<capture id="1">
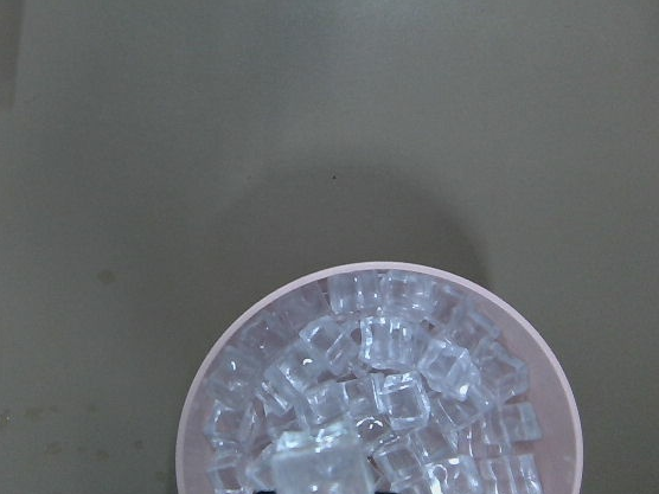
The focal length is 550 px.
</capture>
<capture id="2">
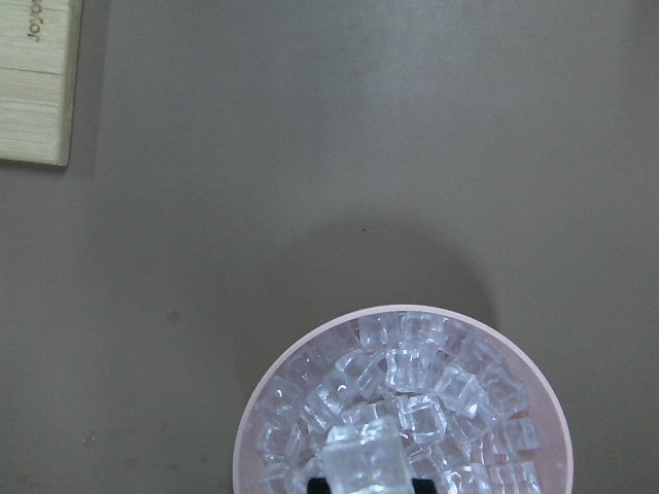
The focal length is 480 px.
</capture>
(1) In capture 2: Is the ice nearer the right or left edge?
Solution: Right.
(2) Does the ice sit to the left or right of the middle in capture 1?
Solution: Right.
